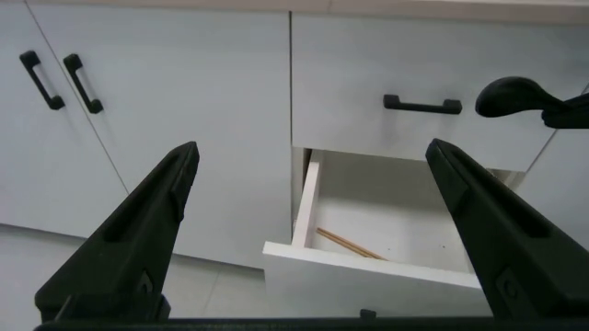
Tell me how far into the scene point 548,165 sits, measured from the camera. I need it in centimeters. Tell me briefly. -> The distance from the camera to point 548,165 is 45.9 cm.
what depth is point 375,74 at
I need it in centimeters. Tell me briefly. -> The camera sees point 375,74 at a depth of 41.1 cm.
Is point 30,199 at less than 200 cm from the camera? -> yes
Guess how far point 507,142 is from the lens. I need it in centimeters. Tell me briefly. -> From where the picture was taken, point 507,142 is about 44.5 cm away.
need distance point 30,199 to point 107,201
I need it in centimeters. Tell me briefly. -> Point 107,201 lies at a distance from point 30,199 of about 24.4 cm.
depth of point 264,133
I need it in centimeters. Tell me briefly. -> The distance between the lens and point 264,133 is 51.0 cm.
